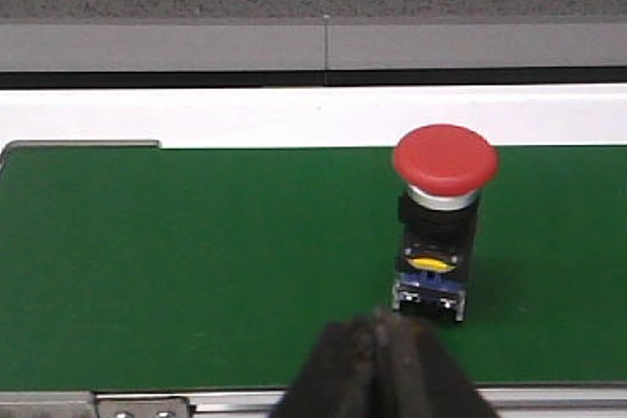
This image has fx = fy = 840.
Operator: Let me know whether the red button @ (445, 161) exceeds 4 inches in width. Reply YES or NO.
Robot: NO.
